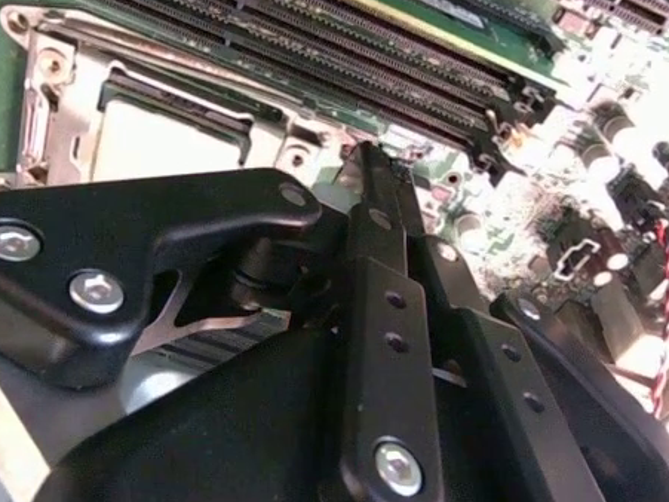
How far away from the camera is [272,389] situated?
0.245 ft

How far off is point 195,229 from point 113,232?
0.045 feet

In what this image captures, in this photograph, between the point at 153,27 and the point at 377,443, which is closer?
the point at 377,443

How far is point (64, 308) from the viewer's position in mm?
68

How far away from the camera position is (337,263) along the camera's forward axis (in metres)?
0.106

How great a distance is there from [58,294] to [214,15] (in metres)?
0.100

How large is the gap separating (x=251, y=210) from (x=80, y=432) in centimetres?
4.7

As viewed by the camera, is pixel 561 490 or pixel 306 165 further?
pixel 306 165

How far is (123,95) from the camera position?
155 mm

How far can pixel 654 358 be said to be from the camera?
174mm

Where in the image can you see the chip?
(160,138)

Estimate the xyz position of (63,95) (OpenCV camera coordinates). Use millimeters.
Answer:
(-73, -42, 155)

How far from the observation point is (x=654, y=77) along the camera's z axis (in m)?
0.150

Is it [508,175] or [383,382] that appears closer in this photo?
[383,382]

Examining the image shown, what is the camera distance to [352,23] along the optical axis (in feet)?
0.468

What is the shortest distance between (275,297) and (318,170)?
0.064 m

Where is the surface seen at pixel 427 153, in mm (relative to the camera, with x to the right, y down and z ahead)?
(27, -28, 167)

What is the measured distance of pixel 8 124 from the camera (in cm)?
17.0
